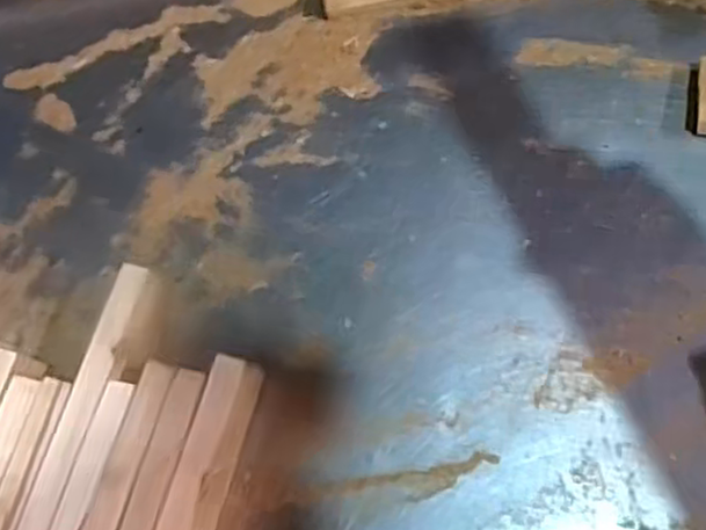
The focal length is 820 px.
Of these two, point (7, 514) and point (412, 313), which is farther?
point (412, 313)

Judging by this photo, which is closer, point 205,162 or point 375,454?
point 375,454

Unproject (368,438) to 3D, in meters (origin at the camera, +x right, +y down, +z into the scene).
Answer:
(0.011, 0.113, 0.551)

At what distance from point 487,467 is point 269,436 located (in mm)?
144

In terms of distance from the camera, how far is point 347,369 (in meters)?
0.565

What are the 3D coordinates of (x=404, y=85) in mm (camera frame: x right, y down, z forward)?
(40, -140, 628)

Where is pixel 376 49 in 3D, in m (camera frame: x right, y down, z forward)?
(0.019, -0.170, 0.639)

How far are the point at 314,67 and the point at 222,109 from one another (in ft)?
0.257

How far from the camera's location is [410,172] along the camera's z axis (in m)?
0.600

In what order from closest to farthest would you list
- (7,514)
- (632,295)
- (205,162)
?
(7,514) → (632,295) → (205,162)

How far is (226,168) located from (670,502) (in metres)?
0.385

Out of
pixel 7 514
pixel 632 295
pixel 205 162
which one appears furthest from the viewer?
pixel 205 162

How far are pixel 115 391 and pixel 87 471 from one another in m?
0.047

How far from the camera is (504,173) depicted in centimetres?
59.4

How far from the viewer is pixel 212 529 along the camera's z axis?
0.545 m

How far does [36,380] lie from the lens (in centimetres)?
52.5

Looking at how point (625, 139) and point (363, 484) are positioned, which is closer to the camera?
point (363, 484)

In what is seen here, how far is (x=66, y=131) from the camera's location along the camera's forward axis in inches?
25.26

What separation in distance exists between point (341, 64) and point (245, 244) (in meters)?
0.161

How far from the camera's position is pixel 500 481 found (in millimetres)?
534

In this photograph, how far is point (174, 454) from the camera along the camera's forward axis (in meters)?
0.501

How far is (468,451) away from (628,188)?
0.724 feet

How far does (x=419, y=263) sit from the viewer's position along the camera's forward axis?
581 millimetres
